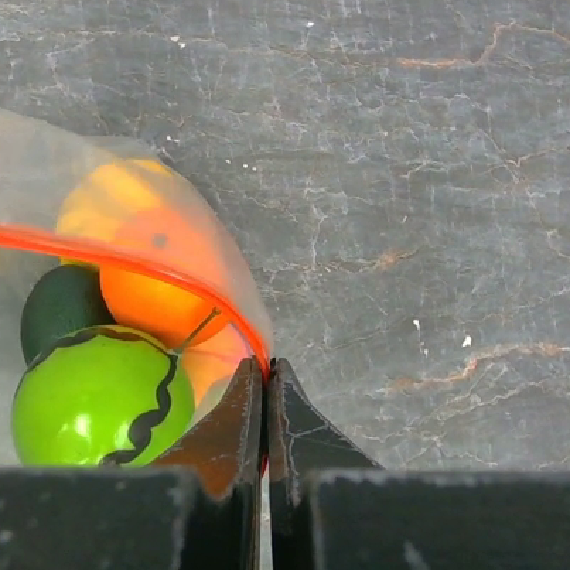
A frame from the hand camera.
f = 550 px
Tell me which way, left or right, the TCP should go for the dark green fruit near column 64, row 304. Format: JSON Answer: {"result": "left"}
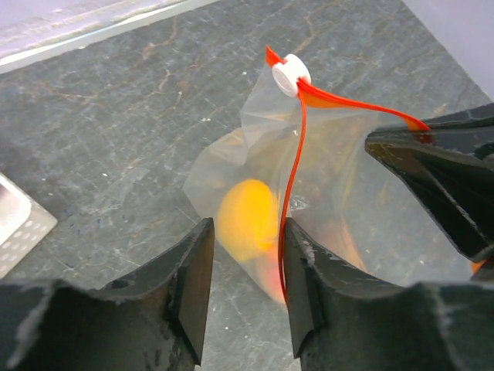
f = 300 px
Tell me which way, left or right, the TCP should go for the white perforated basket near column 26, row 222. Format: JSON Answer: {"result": "left"}
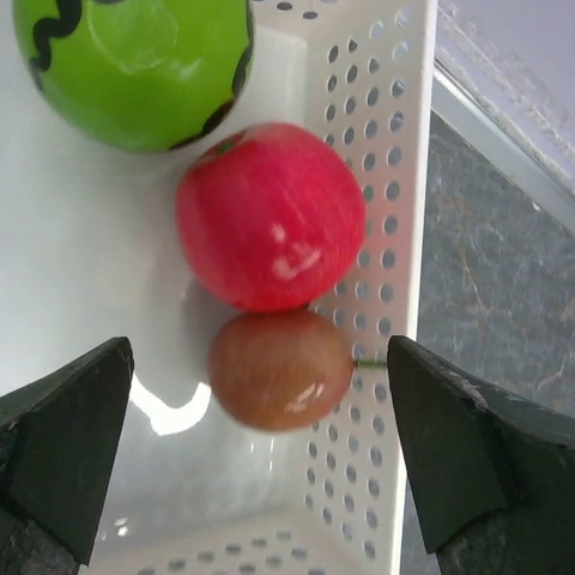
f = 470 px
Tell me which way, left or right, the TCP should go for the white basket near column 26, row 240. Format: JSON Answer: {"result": "left"}
